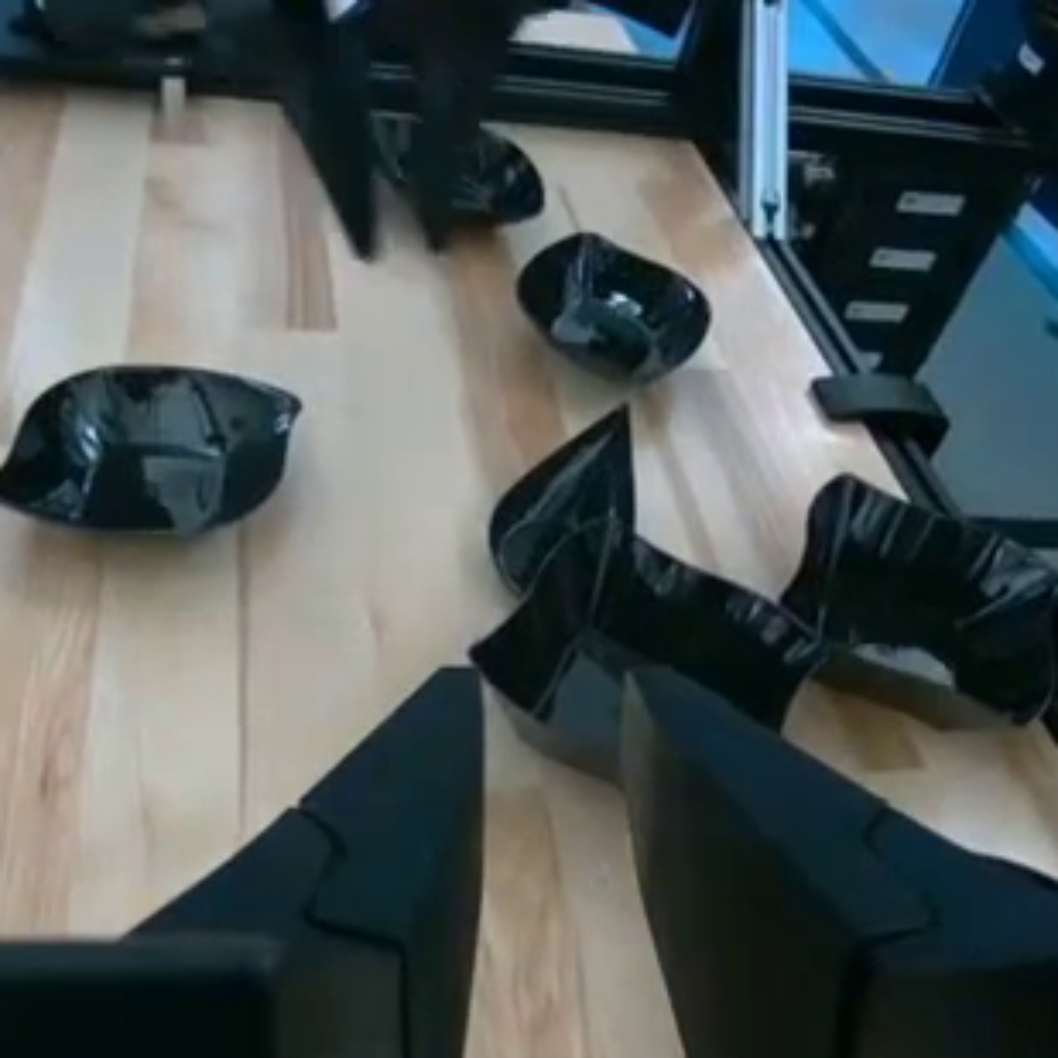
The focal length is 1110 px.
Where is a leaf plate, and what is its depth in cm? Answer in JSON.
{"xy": [148, 446], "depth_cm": 36.9}
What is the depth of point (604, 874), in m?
0.315
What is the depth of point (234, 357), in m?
0.454
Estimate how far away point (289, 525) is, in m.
0.392
